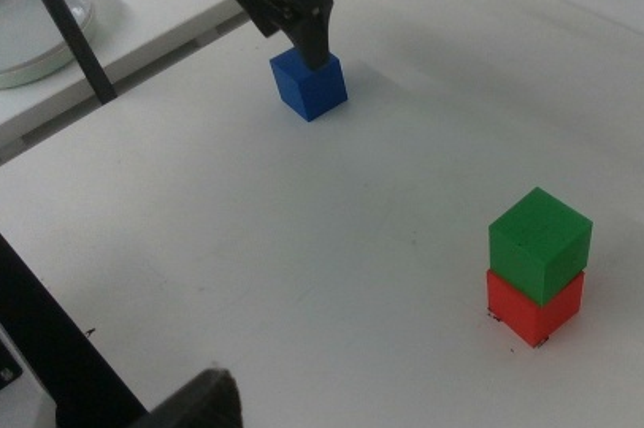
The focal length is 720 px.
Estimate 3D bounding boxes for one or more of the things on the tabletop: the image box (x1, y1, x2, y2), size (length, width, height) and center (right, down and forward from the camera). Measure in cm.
1. red cube: [487, 269, 584, 347], [6.6, 3.4, 4.9], [15.4, 7.1, 50.5] cm

